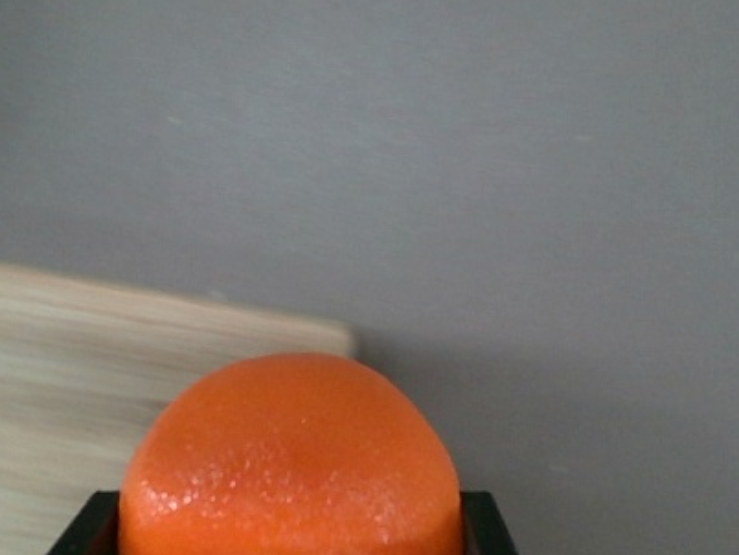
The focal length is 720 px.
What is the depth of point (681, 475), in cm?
25.5
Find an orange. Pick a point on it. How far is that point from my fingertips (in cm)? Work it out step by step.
Where the fingertips would meet: at (292, 519), depth ~ 16.4 cm
Orange: at (291, 509), depth ~ 13.3 cm
Forward = object depth - fingertip depth = 13.3 - 16.4 = -3.1 cm
Right of the fingertips ~ 0.2 cm
Down from the fingertips ~ -1.4 cm
Distance = sqrt(forward**2 + right**2 + down**2) = sqrt((-3.1)**2 + 0.2**2 + (-1.4)**2) = 3.4 cm
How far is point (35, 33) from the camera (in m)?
0.25
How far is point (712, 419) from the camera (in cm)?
25.6
